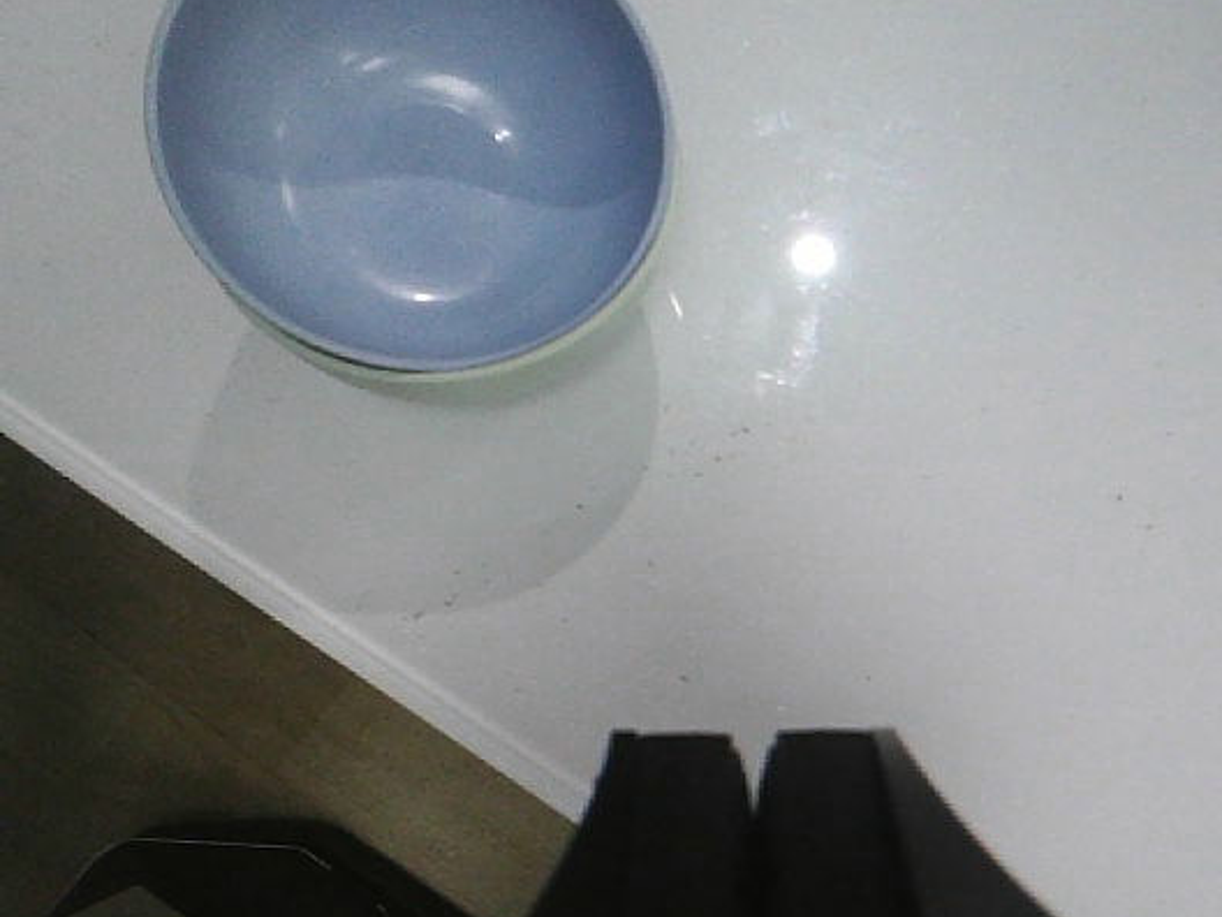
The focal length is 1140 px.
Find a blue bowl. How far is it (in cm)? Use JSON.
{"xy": [420, 167], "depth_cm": 36.0}
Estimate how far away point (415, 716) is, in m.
0.331
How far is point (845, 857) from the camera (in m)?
0.093
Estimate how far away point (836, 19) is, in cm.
42.0
